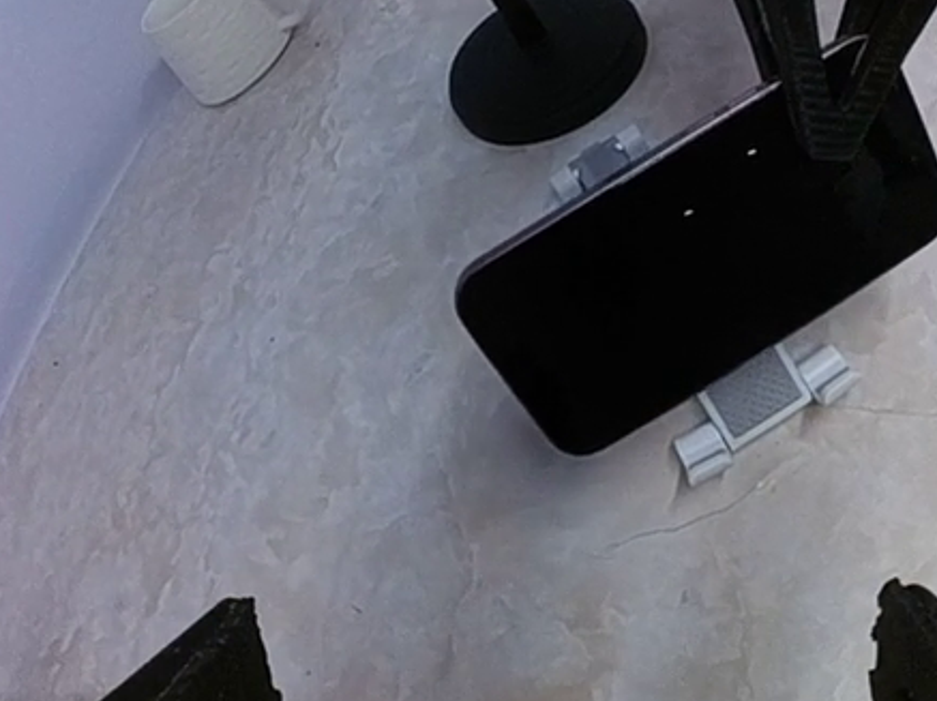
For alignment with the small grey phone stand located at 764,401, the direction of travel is right.
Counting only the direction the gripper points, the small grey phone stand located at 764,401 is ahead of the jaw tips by 5.6 inches.
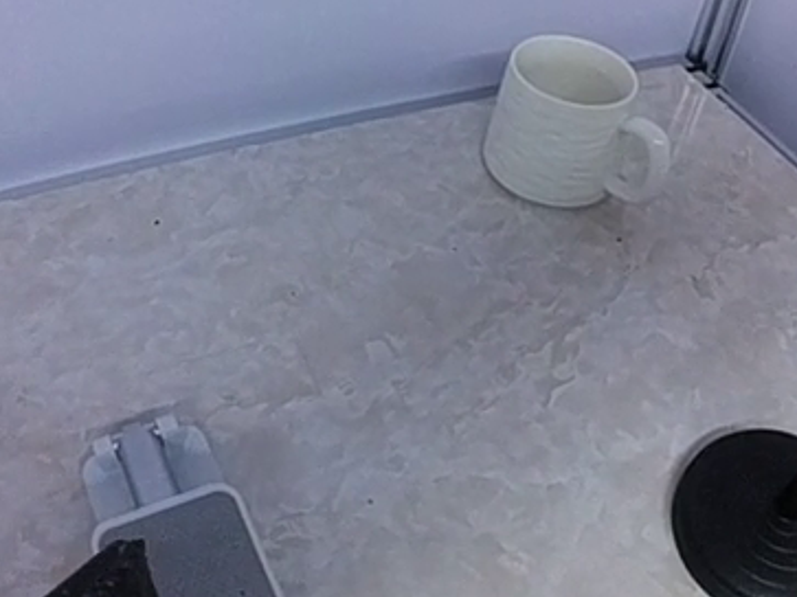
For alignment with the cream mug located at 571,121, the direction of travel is right.
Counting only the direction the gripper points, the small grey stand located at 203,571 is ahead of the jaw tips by 4.6 inches.
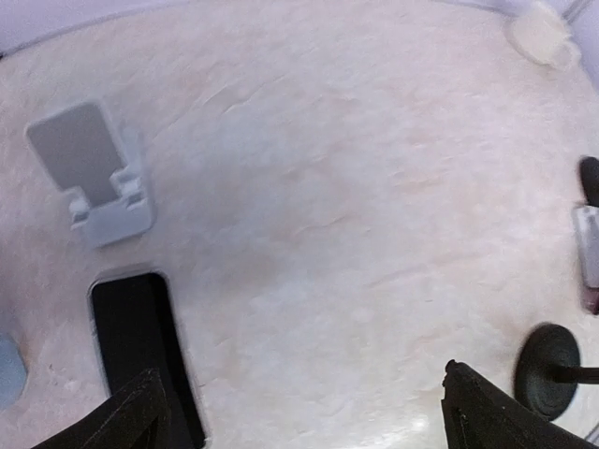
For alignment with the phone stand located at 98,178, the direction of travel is left.
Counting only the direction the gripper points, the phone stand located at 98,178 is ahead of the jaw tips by 5.8 inches.
